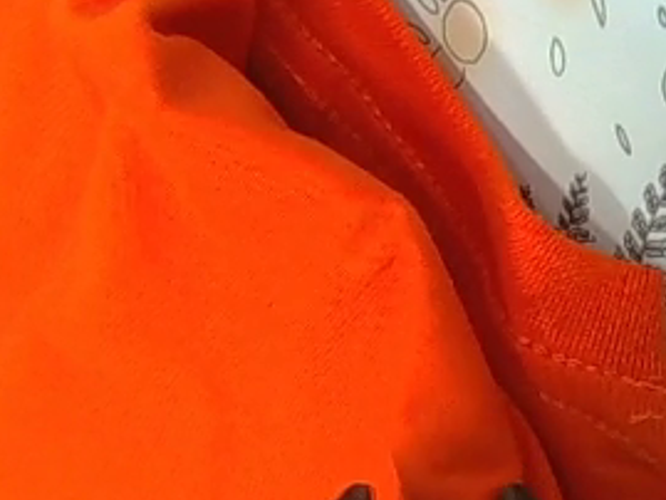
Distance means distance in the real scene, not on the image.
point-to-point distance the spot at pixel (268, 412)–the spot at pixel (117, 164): 52 mm
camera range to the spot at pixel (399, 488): 146 mm
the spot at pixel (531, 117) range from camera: 171 mm
